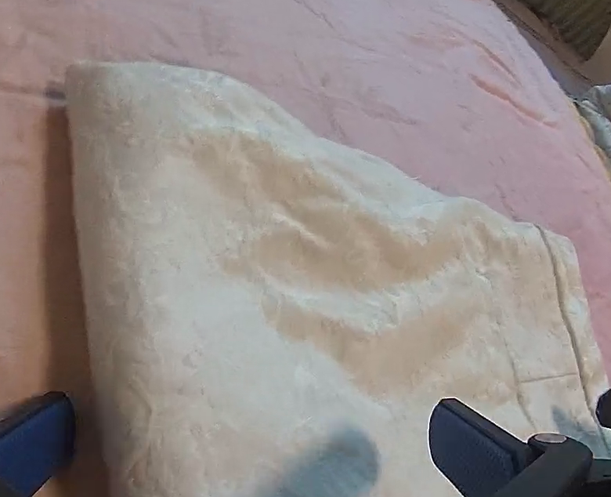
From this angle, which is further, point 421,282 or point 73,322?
point 421,282

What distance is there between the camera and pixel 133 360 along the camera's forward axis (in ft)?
0.402

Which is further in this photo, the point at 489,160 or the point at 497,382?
the point at 489,160

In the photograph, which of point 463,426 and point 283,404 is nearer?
point 463,426

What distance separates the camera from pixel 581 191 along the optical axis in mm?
561

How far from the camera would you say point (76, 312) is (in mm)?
147

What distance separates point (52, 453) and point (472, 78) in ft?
1.615

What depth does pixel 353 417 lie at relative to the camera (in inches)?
6.21

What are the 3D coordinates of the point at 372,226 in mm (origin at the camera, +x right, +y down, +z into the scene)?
(22, -7, 193)

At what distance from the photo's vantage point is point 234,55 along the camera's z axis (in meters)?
0.269

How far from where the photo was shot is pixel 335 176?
19.0 centimetres

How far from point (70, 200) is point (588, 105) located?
1092 millimetres

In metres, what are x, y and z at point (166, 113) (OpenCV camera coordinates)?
(-0.039, -0.039, 0.160)

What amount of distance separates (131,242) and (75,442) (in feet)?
0.168

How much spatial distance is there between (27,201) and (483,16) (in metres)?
0.725

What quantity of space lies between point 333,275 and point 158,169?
6.3 centimetres

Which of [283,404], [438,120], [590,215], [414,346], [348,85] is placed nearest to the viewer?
[283,404]

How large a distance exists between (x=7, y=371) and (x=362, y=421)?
0.096 metres

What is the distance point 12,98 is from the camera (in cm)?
16.6

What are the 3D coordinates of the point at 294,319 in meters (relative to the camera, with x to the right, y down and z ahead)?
(-0.003, 0.020, 0.161)

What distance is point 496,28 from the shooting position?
735 millimetres

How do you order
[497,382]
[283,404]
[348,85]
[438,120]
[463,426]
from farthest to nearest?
1. [438,120]
2. [348,85]
3. [497,382]
4. [283,404]
5. [463,426]

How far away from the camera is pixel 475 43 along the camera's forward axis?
23.36 inches
